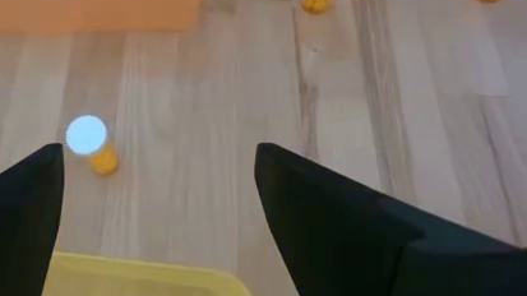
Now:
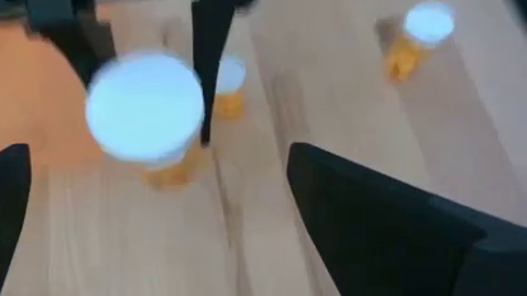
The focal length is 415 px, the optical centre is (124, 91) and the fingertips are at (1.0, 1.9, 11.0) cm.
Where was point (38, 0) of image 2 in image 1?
out of view
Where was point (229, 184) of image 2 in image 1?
[307, 67]
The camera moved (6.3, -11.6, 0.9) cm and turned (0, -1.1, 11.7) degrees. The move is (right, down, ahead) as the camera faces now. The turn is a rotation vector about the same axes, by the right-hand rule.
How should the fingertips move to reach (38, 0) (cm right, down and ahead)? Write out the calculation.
Same point in image 1: out of view, so can't triangulate
Depth ≈ 18.7 cm
Right of the camera = (x - centre x) * depth / focal length = (38 - 124) * 18.7 / 415 = -3.9 cm
Down from the camera = (y - centre y) * depth / focal length = (0 - 91) * 18.7 / 415 = -4.1 cm
From the fingertips = (right, down, depth) - fingertips = (-3.9, -4.1, 18.7) - (1.0, 1.9, 11.0) = (-4.9, -6.0, 7.7) cm
Between the fingers? no
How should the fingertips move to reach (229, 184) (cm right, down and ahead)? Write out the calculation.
Same point in image 1: (307, 67)
Lens distortion: small
With the camera's turn undone = (307, 67) rotated by (0, 1.1, -11.7) degrees = (308, 29)
Disparity in y = 29 - 184 = -155 px
Pixels from centre = 29 - 91 = -62 px
Depth = (focal length * move down - pixels from centre * move ahead) / disparity = (415 * (-11.6) - (-62) * 0.9) / (-155) = (-4814 - (-55.8)) / (-155) = -4758.2 / (-155) = 30.7 cm
Right of the camera = (x - centre x) * depth / focal length = (229 - 124) * 30.7 / 415 = 7.8 cm
Down from the camera = (y - centre y) * depth / focal length = (184 - 91) * 30.7 / 415 = 6.9 cm
From the fingertips = (right, down, depth) - fingertips = (7.8, 6.9, 30.7) - (1.0, 1.9, 11.0) = (6.8, 5.0, 19.7) cm
Between the fingers? no
